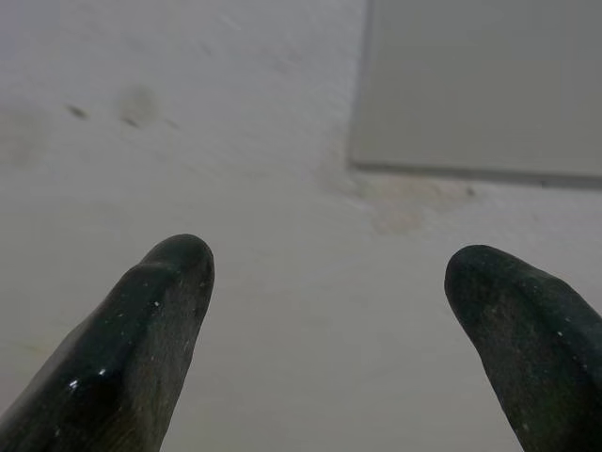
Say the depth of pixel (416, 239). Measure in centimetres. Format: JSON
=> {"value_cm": 29.8}
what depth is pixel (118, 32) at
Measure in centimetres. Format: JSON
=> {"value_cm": 22.9}
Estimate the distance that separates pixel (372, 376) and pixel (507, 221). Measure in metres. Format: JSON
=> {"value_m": 0.187}
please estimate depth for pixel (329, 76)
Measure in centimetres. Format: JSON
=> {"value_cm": 24.3}
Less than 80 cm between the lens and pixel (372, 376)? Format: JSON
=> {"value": true}
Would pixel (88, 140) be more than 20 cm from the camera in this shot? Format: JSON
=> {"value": true}
